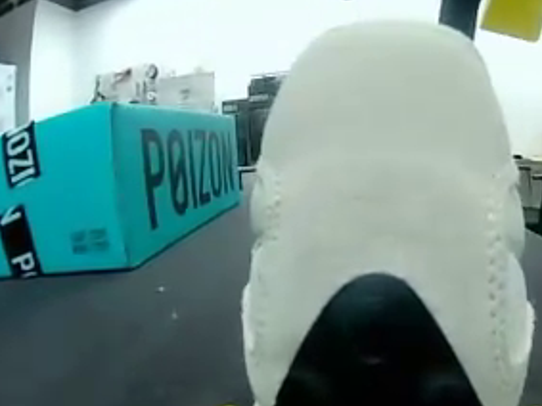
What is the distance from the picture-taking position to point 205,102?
9.681 feet

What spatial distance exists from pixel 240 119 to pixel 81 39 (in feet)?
6.658

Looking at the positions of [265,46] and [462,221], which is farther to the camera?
[265,46]

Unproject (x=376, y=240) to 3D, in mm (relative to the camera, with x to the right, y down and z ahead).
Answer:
(19, 7, 73)

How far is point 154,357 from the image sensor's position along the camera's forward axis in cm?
19.6

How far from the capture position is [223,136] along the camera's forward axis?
2.170ft

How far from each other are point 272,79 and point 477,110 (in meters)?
2.922

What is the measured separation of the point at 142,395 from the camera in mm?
161

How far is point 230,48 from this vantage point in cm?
314.1

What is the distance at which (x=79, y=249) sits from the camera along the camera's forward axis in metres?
0.374

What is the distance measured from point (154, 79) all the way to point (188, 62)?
347 millimetres

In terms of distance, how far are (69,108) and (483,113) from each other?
4.092 m

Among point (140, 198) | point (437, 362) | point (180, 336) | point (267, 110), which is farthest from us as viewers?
point (267, 110)

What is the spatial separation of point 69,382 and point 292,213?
0.169 metres

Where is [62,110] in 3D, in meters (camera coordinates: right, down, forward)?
(-2.050, -0.953, 3.464)

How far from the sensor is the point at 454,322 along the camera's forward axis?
0.214 ft

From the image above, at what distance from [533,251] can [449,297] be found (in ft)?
1.013

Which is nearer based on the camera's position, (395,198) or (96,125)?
(395,198)

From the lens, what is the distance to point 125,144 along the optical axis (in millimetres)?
370

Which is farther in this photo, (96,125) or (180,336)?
(96,125)

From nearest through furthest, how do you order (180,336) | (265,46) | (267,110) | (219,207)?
1. (180,336)
2. (219,207)
3. (267,110)
4. (265,46)

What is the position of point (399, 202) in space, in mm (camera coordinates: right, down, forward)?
(24, 0, 73)

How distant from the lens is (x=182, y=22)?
318.9cm
